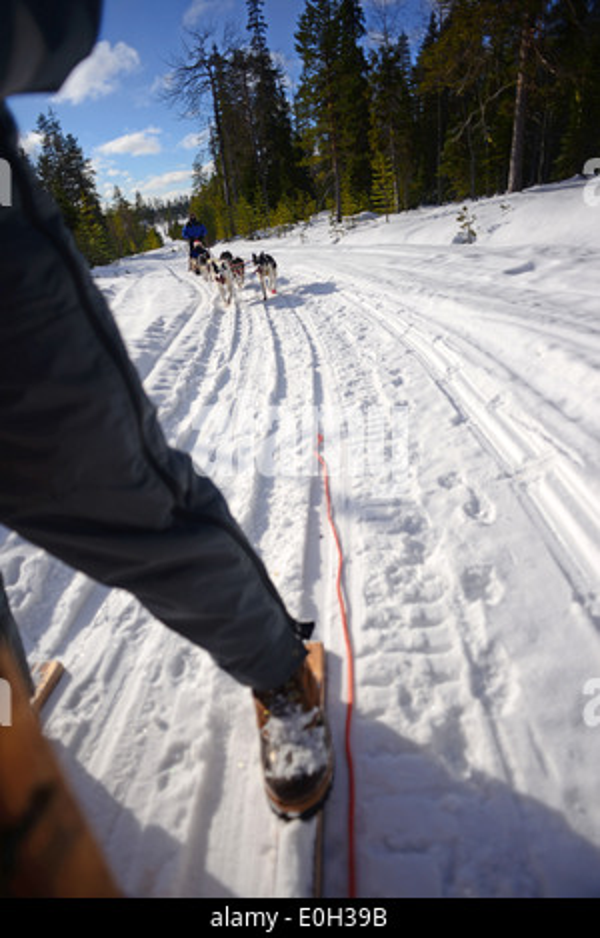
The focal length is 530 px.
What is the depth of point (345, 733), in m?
1.002
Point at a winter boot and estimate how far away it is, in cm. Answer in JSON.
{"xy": [295, 745], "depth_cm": 92.0}
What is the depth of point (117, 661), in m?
1.140
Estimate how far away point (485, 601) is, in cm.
114.0
